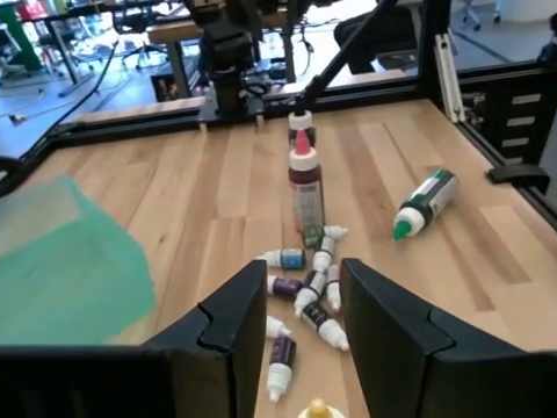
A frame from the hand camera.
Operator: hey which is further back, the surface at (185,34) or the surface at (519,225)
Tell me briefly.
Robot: The surface at (185,34) is more distant.
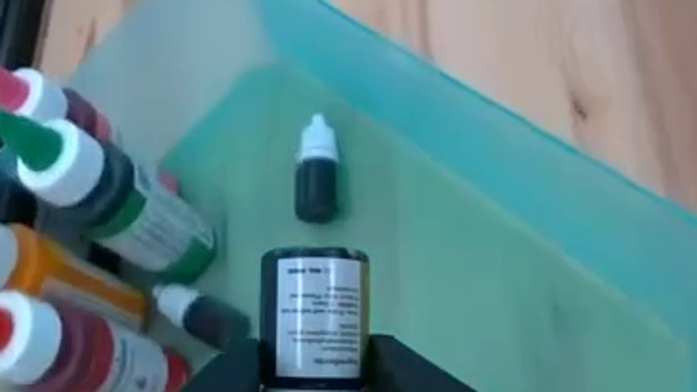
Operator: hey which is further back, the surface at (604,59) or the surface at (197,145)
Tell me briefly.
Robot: The surface at (197,145) is more distant.
